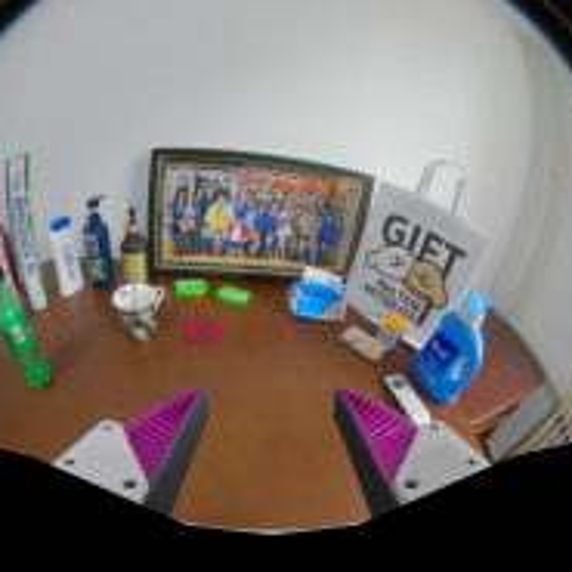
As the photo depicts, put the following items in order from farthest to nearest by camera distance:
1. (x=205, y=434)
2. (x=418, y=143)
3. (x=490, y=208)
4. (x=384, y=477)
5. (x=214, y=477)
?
(x=490, y=208) > (x=418, y=143) > (x=205, y=434) > (x=214, y=477) > (x=384, y=477)

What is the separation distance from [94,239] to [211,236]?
0.317 m

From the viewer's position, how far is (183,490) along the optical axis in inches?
10.84

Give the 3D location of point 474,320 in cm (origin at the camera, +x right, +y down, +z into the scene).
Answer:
(37.0, 6.4, 42.9)

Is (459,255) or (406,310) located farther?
(406,310)

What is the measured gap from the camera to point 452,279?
0.535 m

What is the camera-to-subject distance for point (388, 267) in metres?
0.649

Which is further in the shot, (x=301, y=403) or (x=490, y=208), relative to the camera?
(x=490, y=208)

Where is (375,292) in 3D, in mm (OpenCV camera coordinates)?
(237, 16, 689)

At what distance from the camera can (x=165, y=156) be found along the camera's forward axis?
0.576 metres

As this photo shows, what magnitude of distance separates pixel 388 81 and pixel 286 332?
0.805 metres

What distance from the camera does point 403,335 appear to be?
65.0cm

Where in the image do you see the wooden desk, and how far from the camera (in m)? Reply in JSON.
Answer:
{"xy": [251, 378], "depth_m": 0.485}

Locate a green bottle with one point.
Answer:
[20,332]

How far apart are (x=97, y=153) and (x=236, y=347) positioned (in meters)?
0.670

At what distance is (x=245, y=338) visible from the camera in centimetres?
57.6

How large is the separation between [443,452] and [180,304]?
63.8cm

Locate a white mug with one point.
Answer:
(137,307)

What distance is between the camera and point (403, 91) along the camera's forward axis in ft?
2.056

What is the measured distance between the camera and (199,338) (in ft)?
1.785
